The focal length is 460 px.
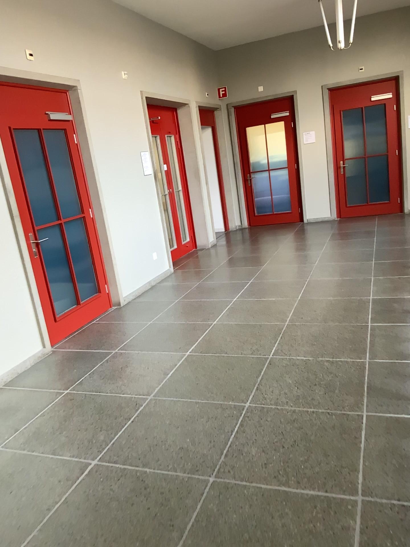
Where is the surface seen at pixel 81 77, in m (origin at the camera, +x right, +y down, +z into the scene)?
(-1.29, -2.01, 4.71)

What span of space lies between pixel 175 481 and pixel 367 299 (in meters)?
2.84

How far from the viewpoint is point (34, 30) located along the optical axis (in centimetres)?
415

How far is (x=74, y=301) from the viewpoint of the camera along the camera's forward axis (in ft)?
15.7

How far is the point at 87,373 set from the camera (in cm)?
358

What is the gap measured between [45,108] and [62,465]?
326cm

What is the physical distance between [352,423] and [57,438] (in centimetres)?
173

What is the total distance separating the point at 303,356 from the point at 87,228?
9.11 ft

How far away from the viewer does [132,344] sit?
13.3 ft

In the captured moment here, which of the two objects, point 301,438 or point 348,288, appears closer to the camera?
point 301,438

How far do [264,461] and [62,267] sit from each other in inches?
119

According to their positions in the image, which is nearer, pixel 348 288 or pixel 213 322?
pixel 213 322

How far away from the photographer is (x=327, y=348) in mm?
3475

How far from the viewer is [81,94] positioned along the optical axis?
15.5ft

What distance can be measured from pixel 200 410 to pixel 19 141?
2786 millimetres

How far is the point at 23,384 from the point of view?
3.55 metres

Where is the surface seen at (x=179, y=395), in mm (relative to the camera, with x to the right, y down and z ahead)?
(-178, 832, 3074)

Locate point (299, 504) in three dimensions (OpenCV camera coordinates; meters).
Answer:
(0.41, 1.02, 2.01)

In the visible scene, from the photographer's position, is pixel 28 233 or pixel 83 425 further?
pixel 28 233

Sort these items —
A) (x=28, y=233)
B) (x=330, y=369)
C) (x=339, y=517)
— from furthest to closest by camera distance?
(x=28, y=233) → (x=330, y=369) → (x=339, y=517)

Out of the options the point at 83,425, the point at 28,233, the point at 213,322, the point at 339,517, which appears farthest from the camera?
the point at 213,322

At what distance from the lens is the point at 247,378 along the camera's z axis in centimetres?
319

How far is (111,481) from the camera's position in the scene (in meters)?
2.32
